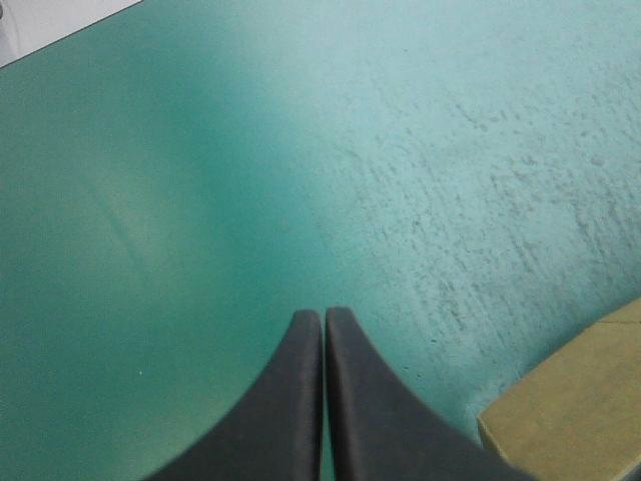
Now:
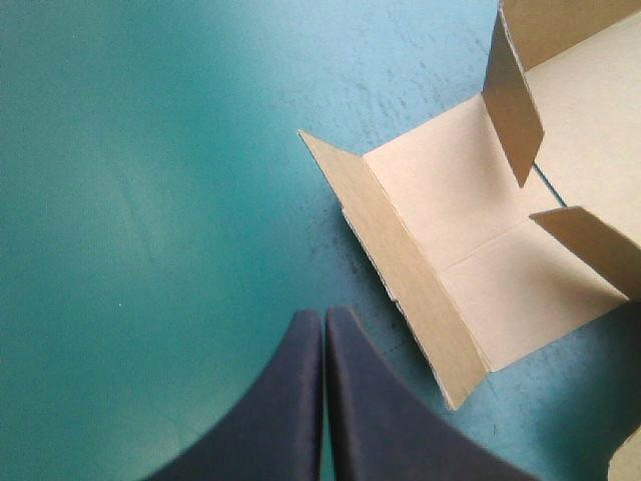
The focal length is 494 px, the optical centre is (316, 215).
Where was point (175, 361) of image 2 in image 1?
[196, 427]
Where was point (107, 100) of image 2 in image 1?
[114, 175]
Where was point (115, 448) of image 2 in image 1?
out of view
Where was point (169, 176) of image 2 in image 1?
[178, 248]
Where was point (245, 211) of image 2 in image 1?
[252, 279]
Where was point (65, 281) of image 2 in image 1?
[87, 353]
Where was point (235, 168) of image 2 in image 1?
[240, 237]
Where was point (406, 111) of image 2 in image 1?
[396, 177]
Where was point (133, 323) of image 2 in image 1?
[154, 392]
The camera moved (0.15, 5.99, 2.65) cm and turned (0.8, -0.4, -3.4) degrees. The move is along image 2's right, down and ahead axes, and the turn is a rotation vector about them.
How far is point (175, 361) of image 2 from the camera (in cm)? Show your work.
Match in image 1: (196, 427)
Lens distortion: small
Without the rotation = (196, 427) rotated by (-0.8, 0.4, 3.4) degrees = (186, 427)
Parallax in y = 427 - 361 = 66 px
Pixels from centre = 427 - 215 = 212 px
Depth = (focal length * move down - pixels from centre * move ahead) / parallax = (494 * 5.99 - 212 * 2.65) / 66 = (2959.06 - 561.8) / 66 = 2397.26 / 66 = 36.3 cm
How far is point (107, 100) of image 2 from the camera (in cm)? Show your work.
Match in image 1: (114, 175)
Lens distortion: small
Without the rotation = (114, 175) rotated by (-0.8, 0.4, 3.4) degrees = (121, 170)
Parallax in y = 170 - 100 = 70 px
Pixels from centre = 170 - 215 = -45 px
Depth = (focal length * move down - pixels from centre * move ahead) / parallax = (494 * 5.99 - (-45) * 2.65) / 70 = (2959.06 - (-119.25)) / 70 = 3078.31 / 70 = 44.0 cm
